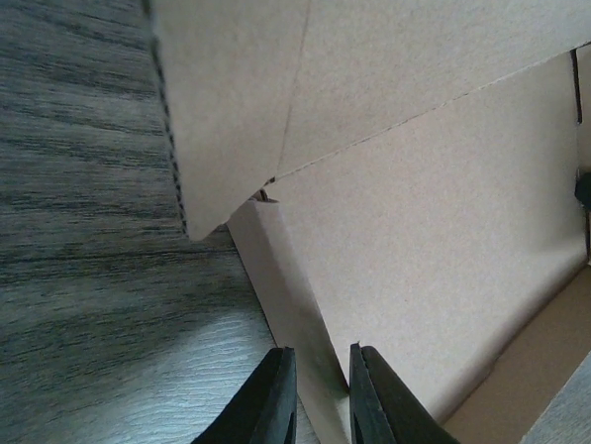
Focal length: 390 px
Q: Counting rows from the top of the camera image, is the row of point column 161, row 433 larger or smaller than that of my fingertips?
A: The row number is larger for point column 161, row 433.
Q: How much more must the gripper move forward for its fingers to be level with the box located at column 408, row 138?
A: It's 6.7 centimetres.
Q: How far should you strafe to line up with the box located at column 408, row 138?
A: Roughly 3.0 centimetres to the right for the box located at column 408, row 138.
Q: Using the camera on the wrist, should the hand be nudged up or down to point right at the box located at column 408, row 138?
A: Direction: up.
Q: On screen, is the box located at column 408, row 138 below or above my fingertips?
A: In the 2D image, the box located at column 408, row 138 is above the fingertips.
